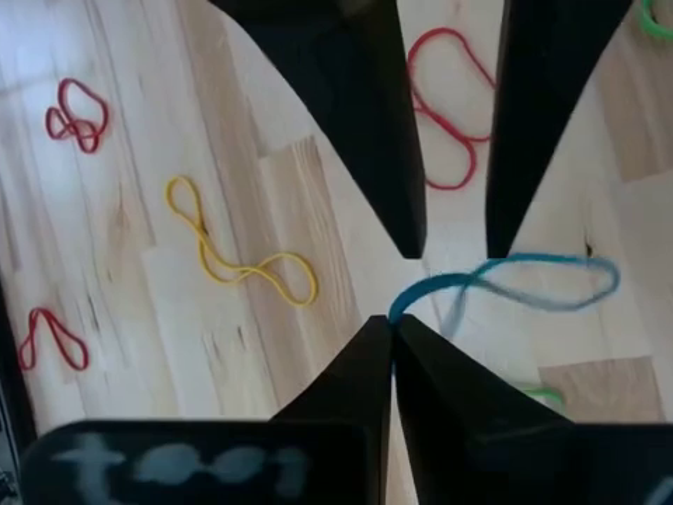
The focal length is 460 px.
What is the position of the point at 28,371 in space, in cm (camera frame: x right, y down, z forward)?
(-30.8, 11.9, 46.2)

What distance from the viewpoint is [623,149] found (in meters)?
0.184

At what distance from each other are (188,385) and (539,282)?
0.844 feet

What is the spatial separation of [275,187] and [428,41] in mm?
119

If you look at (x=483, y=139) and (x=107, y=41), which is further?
(x=107, y=41)

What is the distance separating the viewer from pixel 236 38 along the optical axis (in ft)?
0.937

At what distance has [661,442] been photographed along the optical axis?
35 millimetres

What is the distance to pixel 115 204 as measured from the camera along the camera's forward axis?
363 millimetres

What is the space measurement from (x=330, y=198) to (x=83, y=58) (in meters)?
0.256

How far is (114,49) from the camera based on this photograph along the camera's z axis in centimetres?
34.7

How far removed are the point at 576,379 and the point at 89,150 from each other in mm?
379

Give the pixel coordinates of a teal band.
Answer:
(520, 278)

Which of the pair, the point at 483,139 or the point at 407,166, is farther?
the point at 483,139

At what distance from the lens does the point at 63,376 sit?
1.409ft

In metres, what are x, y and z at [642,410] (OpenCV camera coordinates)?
(0.132, 0.068, 0.189)

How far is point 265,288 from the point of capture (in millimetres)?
292

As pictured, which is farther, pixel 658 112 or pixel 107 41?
pixel 107 41

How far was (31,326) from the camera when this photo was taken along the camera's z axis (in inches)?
17.68
